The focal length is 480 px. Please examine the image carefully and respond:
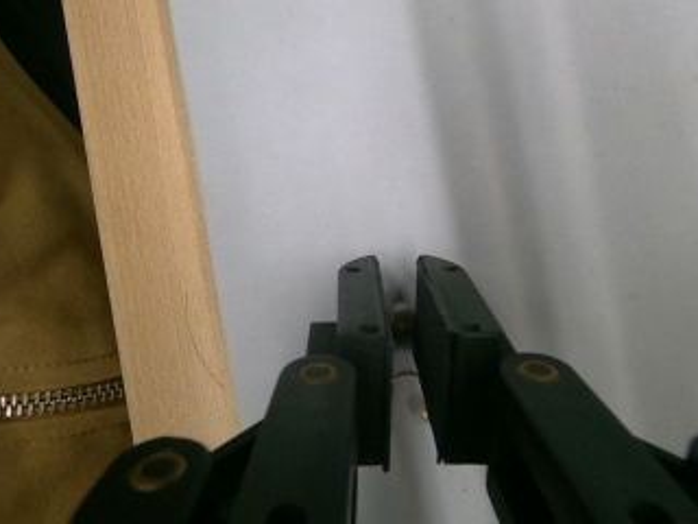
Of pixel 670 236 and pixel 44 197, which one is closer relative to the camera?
pixel 670 236

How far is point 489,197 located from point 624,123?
36mm

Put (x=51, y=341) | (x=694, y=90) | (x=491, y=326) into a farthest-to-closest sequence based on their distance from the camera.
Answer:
(x=51, y=341) > (x=694, y=90) > (x=491, y=326)

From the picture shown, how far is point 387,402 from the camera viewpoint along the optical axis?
73 mm

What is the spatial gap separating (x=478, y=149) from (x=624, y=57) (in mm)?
40

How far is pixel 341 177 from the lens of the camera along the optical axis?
0.375 ft

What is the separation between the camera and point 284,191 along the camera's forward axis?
4.53 inches

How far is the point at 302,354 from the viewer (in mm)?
115

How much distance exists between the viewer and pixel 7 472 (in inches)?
5.35

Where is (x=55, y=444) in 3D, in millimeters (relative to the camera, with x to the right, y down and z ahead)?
(-86, 53, 139)

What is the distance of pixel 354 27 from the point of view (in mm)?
114

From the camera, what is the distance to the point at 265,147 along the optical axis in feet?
0.38

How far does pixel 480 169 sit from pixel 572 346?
0.153 ft

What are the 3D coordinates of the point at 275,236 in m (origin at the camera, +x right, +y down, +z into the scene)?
(-0.018, -0.006, 0.115)

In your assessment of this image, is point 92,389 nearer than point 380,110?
No

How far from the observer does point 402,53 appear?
11.3 centimetres

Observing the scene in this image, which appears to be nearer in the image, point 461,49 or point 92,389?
point 461,49

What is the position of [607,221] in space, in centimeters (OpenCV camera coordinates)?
(6.1, -0.9, 11.0)

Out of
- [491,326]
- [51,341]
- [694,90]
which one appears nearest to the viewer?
[491,326]

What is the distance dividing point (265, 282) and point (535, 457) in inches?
2.98

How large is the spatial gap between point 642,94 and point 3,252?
172 mm

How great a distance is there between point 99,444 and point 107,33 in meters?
0.12

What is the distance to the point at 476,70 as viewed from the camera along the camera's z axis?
0.11m
